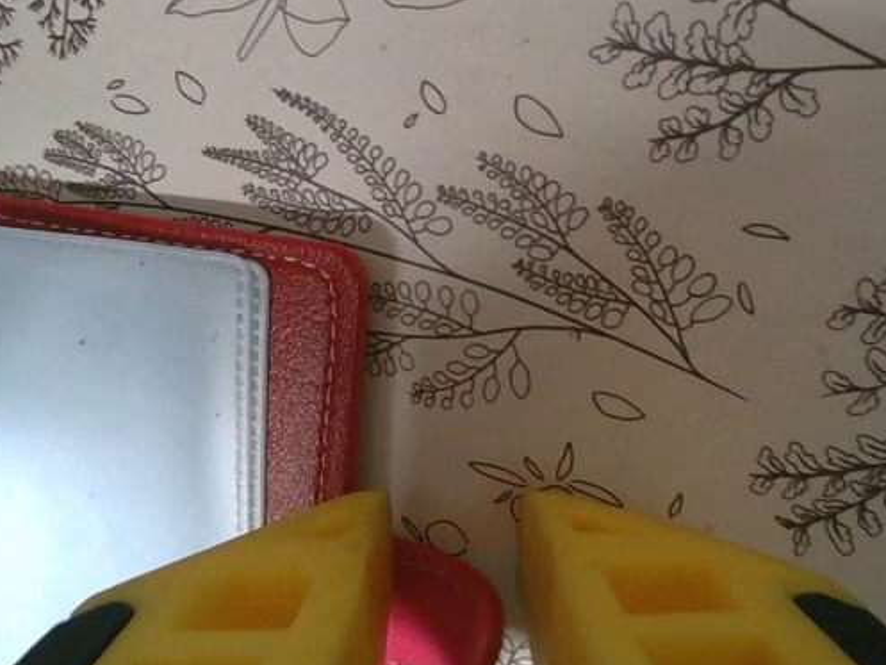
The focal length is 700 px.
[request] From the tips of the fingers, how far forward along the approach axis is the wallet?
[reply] The wallet: 17 mm.
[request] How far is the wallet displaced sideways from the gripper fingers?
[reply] Estimate: 52 mm left.
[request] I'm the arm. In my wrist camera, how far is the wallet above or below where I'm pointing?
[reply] 9 mm up.
